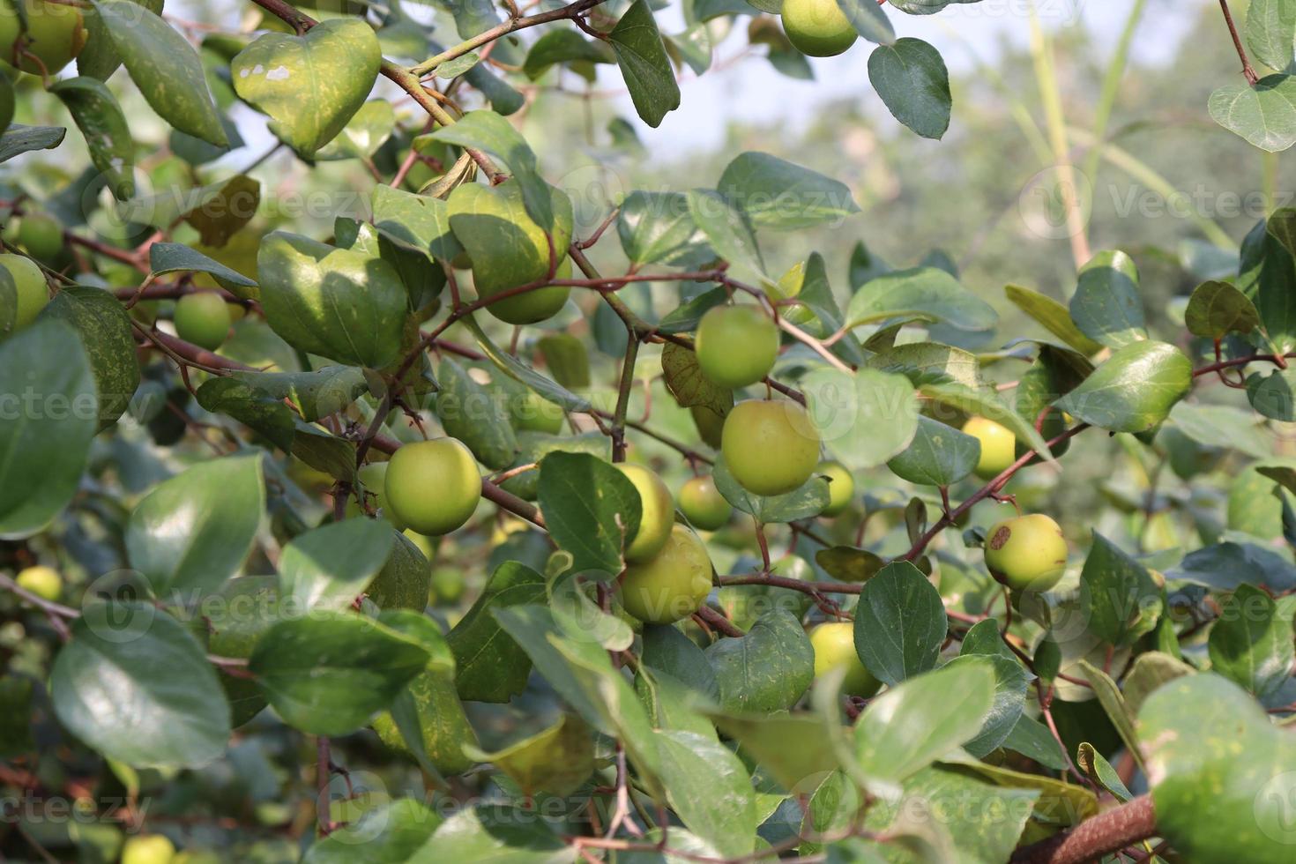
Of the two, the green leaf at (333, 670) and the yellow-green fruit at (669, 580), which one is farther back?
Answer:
the yellow-green fruit
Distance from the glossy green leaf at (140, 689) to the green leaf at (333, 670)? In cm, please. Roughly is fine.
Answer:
5 cm
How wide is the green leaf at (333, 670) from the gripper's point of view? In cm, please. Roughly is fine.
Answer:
3 cm
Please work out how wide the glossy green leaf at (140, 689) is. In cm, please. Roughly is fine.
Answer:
5 cm
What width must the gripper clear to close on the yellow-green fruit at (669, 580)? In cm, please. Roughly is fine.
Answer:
2 cm
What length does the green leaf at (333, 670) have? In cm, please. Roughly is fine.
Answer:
5 cm
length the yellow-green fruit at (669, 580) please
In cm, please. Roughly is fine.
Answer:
3 cm
